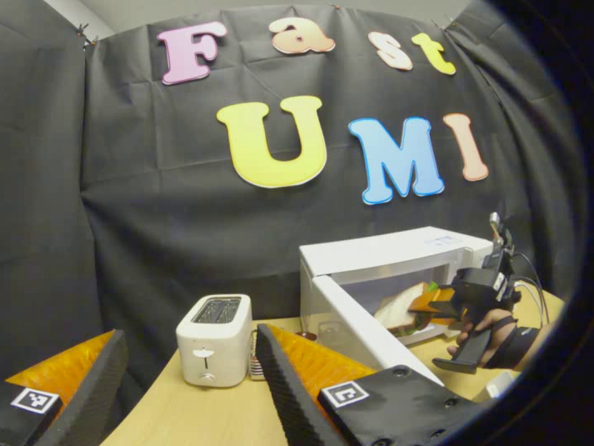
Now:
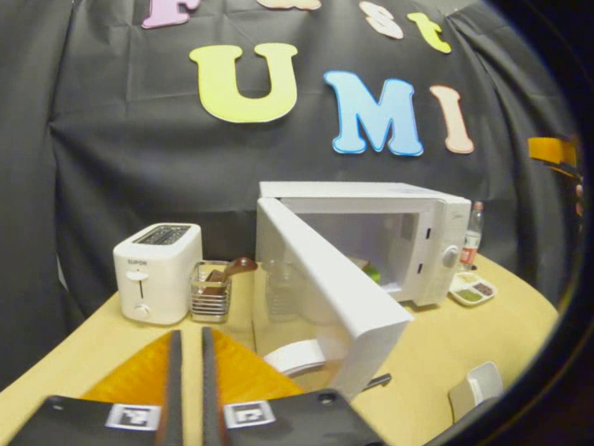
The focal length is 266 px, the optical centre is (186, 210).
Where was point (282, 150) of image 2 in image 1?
[316, 209]
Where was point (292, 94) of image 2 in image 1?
[322, 152]
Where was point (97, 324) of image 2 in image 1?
[161, 392]
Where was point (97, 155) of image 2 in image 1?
[136, 226]
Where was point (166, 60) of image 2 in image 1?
[193, 121]
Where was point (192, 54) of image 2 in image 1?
[219, 115]
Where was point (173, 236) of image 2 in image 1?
[227, 310]
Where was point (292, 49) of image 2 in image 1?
[317, 101]
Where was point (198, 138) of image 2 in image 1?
[236, 206]
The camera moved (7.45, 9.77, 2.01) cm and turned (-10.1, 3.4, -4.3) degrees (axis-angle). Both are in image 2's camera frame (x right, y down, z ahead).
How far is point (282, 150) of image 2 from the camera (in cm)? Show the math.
Same point in image 1: (316, 209)
Lens distortion: too large to triangulate
Depth ≈ 75.6 cm
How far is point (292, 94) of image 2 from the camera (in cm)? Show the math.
Same point in image 1: (322, 152)
Lens distortion: too large to triangulate
Depth ≈ 70.9 cm
